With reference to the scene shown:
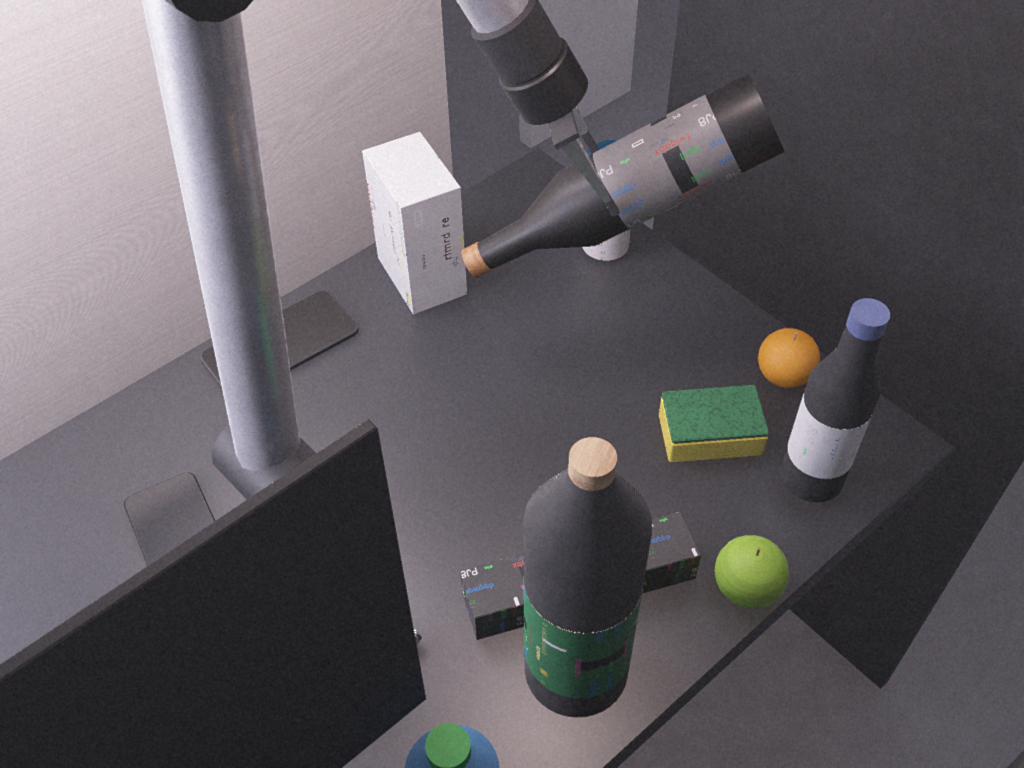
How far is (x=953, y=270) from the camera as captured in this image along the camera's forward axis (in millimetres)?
1286

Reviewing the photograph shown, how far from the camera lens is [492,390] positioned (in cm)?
112.2

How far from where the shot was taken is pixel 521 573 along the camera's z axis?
3.092ft

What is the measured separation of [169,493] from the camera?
1038 millimetres

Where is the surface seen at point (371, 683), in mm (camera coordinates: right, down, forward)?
(-93, 198, 729)

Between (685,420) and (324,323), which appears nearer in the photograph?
(685,420)

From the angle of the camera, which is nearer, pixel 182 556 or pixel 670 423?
pixel 182 556

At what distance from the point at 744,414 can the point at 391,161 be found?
1.412ft

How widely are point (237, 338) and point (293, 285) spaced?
2.569 ft

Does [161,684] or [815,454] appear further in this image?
[815,454]

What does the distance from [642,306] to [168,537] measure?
0.54 metres

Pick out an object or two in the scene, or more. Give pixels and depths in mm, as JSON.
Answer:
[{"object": "bottle", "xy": [836, 408], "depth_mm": 926}]

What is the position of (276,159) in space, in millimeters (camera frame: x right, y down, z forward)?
(-288, -274, 1348)

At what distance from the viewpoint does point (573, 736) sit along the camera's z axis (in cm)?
89.7

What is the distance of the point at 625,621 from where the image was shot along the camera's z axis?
79.6 centimetres

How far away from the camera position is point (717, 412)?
1.05m

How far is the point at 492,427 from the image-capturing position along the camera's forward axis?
3.585 feet

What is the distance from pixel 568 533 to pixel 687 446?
35.5 cm
